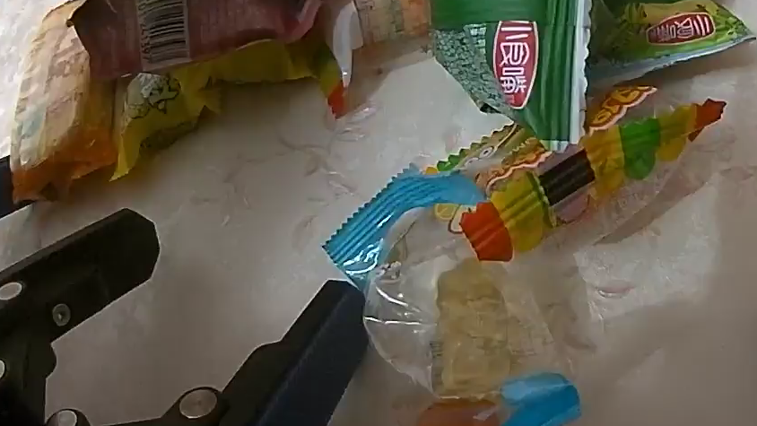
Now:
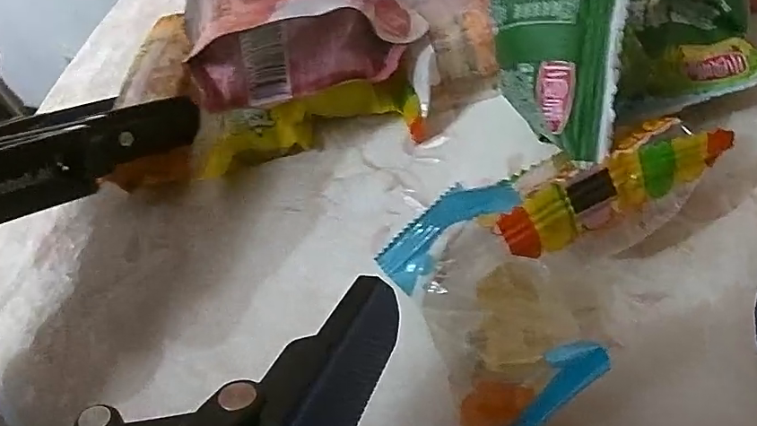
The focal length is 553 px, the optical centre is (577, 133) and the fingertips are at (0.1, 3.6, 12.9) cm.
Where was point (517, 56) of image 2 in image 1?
[465, 16]
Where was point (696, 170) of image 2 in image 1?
[677, 148]
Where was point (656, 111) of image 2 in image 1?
[614, 77]
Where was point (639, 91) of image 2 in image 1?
[595, 54]
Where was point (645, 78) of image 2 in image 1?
[603, 40]
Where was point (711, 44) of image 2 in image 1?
[674, 2]
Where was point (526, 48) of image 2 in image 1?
[475, 6]
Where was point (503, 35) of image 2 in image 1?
out of view
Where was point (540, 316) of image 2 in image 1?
[506, 326]
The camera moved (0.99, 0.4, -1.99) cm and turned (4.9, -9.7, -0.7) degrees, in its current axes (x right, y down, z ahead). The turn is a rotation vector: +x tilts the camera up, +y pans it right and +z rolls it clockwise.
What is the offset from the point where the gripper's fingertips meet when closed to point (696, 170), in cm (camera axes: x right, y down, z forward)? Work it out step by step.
Same point in image 1: (677, 148)
Lens distortion: small
Corrected for the turn = (677, 148) rotated by (-4.9, 9.7, 0.7) degrees = (778, 199)
Parallax in x = 778 - 696 = 82 px
Pixels from centre = 778 - 577 = 201 px
Depth = (focal length · move right - pixels from centre · move ahead) / parallax = (553 · 0.99 - 201 · (-1.99)) / 82 = (547.47 - (-399.99)) / 82 = 947.46 / 82 = 11.6 cm
Right of the camera = (x - centre x) · depth / focal length = (696 - 577) · 11.6 / 553 = 2.5 cm
Down from the camera = (y - centre y) · depth / focal length = (170 - 133) · 11.6 / 553 = 0.8 cm
Offset = (right, down, depth) - fingertips = (2.5, 0.8, 11.6) - (0.1, 3.6, 12.9) = (2.4, -2.8, -1.3) cm
If I closed now, would that point be between the fingertips? no
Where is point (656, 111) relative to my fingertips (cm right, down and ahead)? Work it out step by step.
Same point in image 1: (614, 77)
Lens distortion: small
Corrected for the turn = (614, 77) rotated by (-4.9, 9.7, 0.7) degrees = (710, 125)
Parallax in x = 710 - 656 = 54 px
Pixels from centre = 710 - 577 = 133 px
Depth = (focal length · move right - pixels from centre · move ahead) / parallax = (553 · 0.99 - 133 · (-1.99)) / 54 = (547.47 - (-264.67)) / 54 = 812.14 / 54 = 15.0 cm
Right of the camera = (x - centre x) · depth / focal length = (656 - 577) · 15.0 / 553 = 2.1 cm
Down from the camera = (y - centre y) · depth / focal length = (111 - 133) · 15.0 / 553 = -0.6 cm
Offset = (right, down, depth) - fingertips = (2.1, -0.6, 15.0) - (0.1, 3.6, 12.9) = (2.0, -4.2, 2.1) cm
If I closed now, would that point be between the fingertips? no
